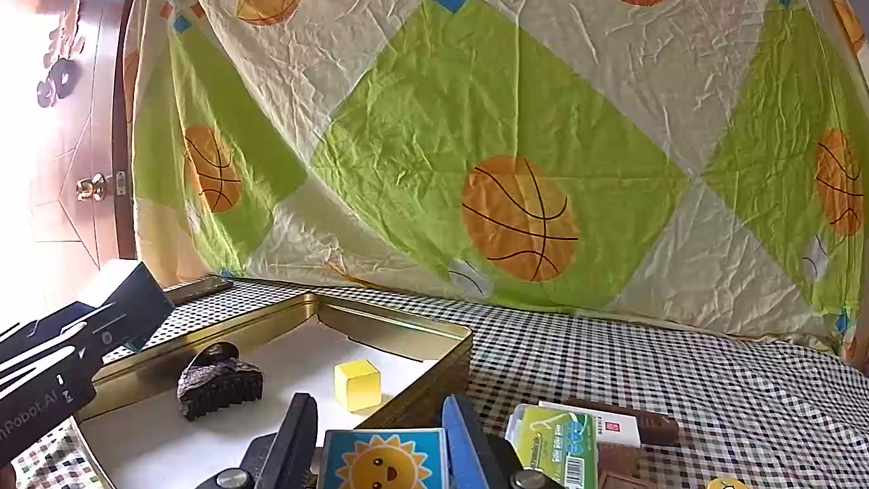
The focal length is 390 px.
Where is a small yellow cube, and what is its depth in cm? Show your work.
Position in the image: (357, 380)
Edge pixels: (353, 361), (362, 409)
Apparent span = sqrt((362 - 353)^2 + (409 - 361)^2) = 49 px
True span: about 3.8 cm
Depth = focal length * true span / apparent span = 390 * 3.8 / 49 = 30.2 cm
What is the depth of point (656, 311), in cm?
42.7
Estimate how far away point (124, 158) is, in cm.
69.0
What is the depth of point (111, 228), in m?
0.73
